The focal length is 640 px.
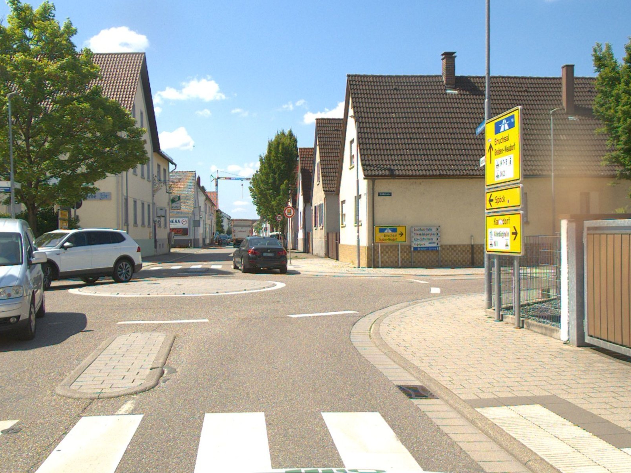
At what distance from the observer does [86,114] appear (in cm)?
2391

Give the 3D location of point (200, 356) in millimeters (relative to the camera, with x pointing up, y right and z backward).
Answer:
(-1402, -1402, -7779)

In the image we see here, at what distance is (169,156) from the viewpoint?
56.4 metres

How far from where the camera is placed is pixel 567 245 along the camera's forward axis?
884 centimetres

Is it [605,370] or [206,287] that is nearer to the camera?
[605,370]

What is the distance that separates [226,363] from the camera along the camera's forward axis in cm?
746

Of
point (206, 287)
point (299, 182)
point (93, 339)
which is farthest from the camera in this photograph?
point (299, 182)

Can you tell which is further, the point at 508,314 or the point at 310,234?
the point at 310,234

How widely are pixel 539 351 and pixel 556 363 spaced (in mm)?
757

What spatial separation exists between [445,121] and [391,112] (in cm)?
260

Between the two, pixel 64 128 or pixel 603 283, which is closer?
pixel 603 283

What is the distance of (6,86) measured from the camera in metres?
25.3

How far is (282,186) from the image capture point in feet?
174

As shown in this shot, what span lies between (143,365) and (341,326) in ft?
13.6

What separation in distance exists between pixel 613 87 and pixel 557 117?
14.5 ft

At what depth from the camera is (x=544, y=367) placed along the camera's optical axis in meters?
7.23

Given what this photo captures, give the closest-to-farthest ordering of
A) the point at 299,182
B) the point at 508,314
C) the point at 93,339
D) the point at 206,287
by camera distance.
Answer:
1. the point at 93,339
2. the point at 508,314
3. the point at 206,287
4. the point at 299,182

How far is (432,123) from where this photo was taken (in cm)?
2994

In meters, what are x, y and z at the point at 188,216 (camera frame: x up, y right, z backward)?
(2.29, -15.50, -77.58)

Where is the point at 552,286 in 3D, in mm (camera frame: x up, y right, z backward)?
(-705, 3496, -9478)

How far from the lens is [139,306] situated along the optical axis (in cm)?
1326

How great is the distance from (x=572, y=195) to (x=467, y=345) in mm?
22652

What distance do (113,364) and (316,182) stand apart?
131 ft
